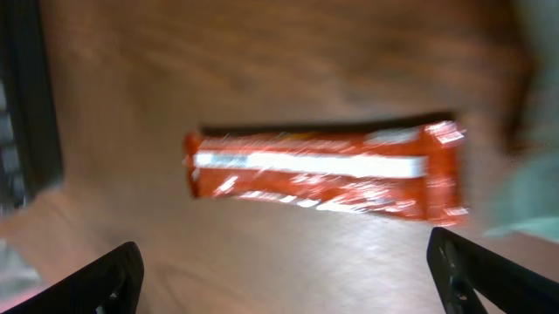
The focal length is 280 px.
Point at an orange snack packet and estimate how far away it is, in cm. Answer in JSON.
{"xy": [383, 171], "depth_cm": 14.3}
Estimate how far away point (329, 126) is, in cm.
16.5
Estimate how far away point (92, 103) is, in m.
0.299
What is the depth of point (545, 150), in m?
0.118
